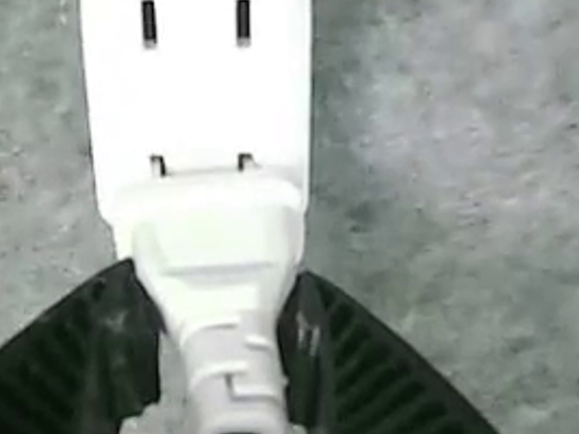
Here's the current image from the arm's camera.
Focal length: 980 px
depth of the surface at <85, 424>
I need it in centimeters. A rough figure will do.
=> 11 cm
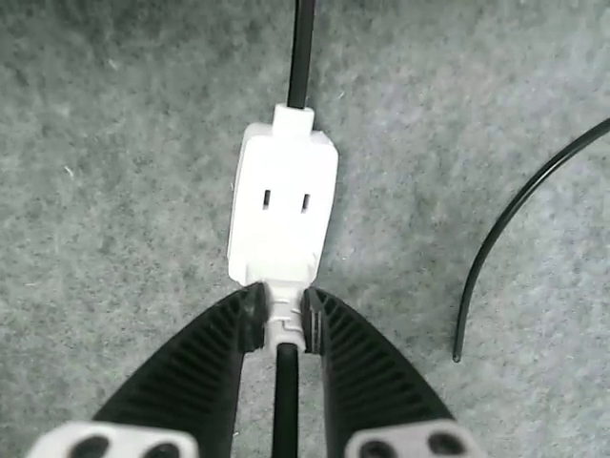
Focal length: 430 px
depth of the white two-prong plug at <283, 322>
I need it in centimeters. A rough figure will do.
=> 12 cm
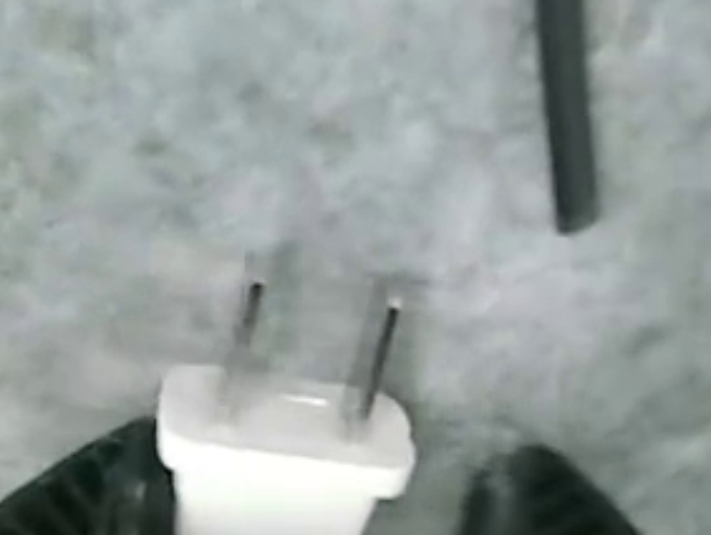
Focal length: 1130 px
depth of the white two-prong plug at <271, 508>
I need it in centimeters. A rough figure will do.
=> 11 cm
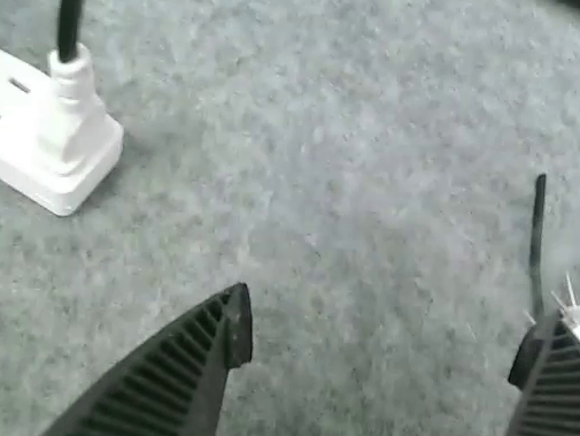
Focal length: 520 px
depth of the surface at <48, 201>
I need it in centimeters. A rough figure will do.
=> 16 cm
